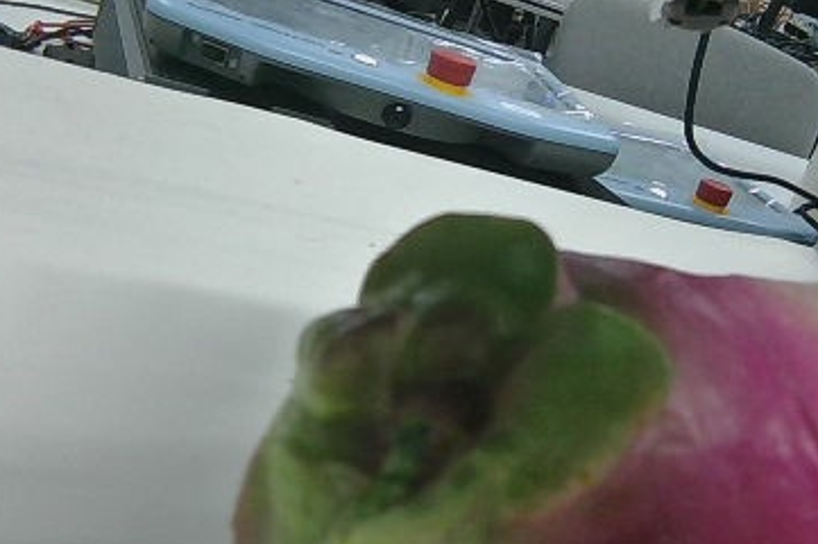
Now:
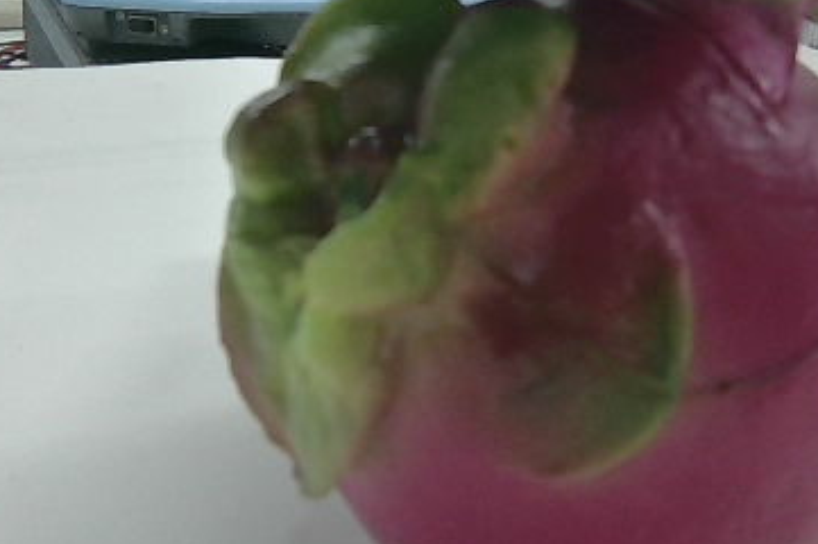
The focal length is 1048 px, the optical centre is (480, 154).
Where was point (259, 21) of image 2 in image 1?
[324, 83]
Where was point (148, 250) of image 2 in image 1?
[160, 311]
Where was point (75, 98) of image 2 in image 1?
[132, 117]
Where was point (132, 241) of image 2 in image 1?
[147, 296]
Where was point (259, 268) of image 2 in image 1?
[296, 482]
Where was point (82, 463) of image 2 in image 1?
[40, 541]
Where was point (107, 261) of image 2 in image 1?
[118, 313]
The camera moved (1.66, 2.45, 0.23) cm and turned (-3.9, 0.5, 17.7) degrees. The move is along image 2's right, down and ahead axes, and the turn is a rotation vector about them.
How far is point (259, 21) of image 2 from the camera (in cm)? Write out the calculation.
Match in image 1: (324, 83)
Lens distortion: small
Without the rotation = (324, 83) rotated by (3.9, -0.5, -17.7) degrees = (289, 65)
Parallax in y = 65 − 21 = 44 px
Pixels from centre = 65 − 154 = -89 px
Depth = (focal length × move down − pixels from centre × move ahead) / parallax = (1048 × 2.45 − (-89) × 0.23) / 44 = (2567.6 − (-20.47)) / 44 = 2588.07 / 44 = 58.8 cm
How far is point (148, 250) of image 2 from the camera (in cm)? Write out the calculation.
Match in image 1: (160, 311)
Lens distortion: small
Without the rotation = (160, 311) rotated by (3.9, -0.5, -17.7) degrees = (205, 330)
Parallax in y = 330 − 250 = 80 px
Pixels from centre = 330 − 154 = 176 px
Depth = (focal length × move down − pixels from centre × move ahead) / parallax = (1048 × 2.45 − 176 × 0.23) / 80 = (2567.6 − 40.48) / 80 = 2527.12 / 80 = 31.6 cm
